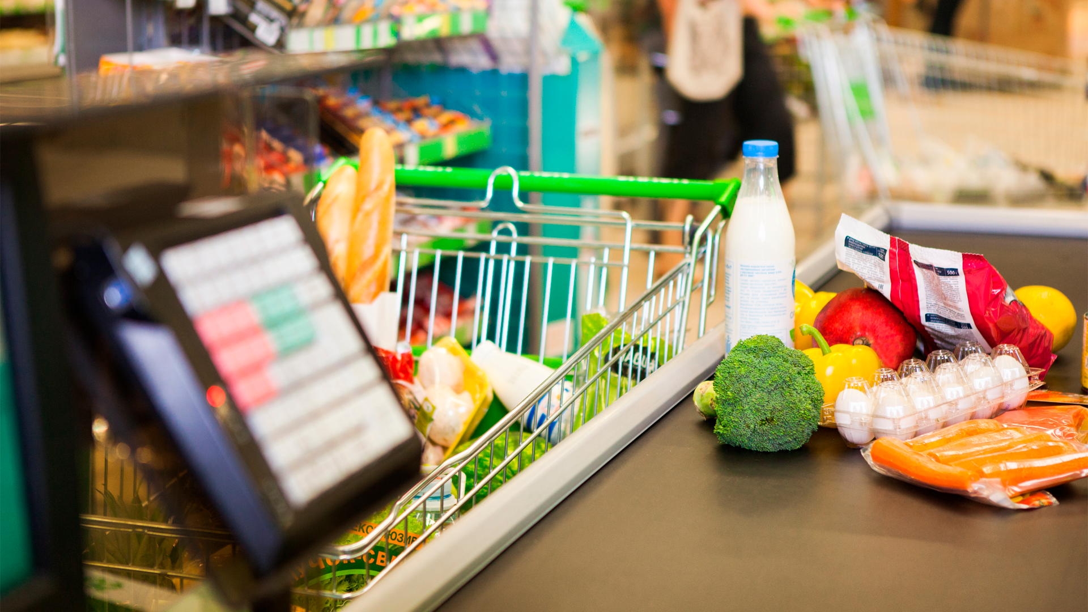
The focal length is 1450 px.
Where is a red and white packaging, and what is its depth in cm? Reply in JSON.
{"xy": [941, 293], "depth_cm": 160.8}
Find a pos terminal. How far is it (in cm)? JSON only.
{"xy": [247, 367], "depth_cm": 100.2}
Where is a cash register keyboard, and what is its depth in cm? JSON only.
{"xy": [286, 353], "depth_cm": 102.3}
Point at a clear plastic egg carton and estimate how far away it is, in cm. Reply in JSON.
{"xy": [931, 392], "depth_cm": 151.8}
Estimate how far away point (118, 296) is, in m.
0.96
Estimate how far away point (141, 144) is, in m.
1.00
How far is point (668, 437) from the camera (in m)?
1.56
